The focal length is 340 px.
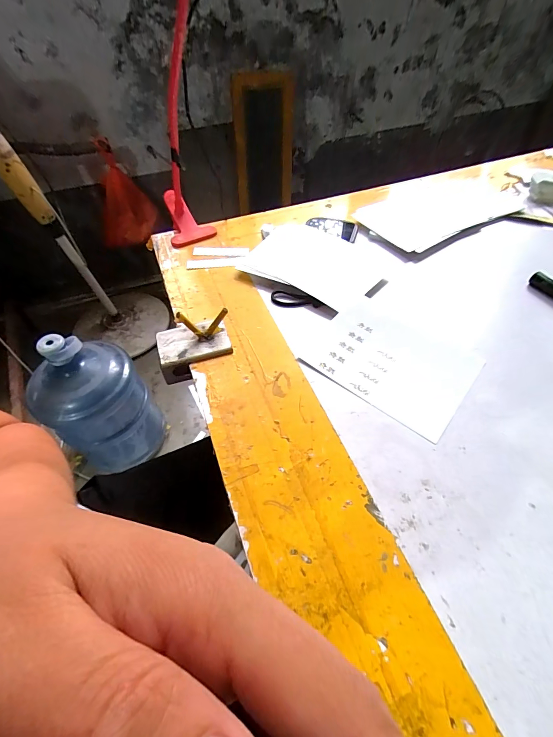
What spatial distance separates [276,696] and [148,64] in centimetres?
152.8

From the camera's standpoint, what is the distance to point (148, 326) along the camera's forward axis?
1.373m

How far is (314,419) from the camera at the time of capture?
1.073 feet

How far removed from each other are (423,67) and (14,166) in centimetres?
146.3

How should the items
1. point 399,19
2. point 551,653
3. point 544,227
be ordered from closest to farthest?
point 551,653 → point 544,227 → point 399,19

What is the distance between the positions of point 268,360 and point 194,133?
1.306 metres

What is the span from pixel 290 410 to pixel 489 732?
24.6 centimetres

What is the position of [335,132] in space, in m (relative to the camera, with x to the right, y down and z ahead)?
(0.246, -0.986, 1.400)

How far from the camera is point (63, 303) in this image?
142.1 centimetres

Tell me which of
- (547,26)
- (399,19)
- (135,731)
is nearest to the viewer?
(135,731)

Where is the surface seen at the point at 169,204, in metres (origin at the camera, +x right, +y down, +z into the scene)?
(-0.176, -0.269, 0.551)

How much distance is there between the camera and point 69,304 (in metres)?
1.428

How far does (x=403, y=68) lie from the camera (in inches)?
50.47

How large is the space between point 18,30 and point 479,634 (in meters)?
1.600

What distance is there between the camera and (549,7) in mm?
1274

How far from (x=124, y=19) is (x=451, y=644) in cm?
156.7

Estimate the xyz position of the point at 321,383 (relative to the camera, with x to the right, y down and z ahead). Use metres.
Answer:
(0.047, 0.015, 0.354)

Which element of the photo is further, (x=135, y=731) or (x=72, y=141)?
(x=72, y=141)

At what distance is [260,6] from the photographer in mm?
1059

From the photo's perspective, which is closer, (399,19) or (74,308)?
(399,19)

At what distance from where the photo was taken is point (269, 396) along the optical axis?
346 millimetres

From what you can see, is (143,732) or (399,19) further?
(399,19)

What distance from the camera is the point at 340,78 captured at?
4.100 ft
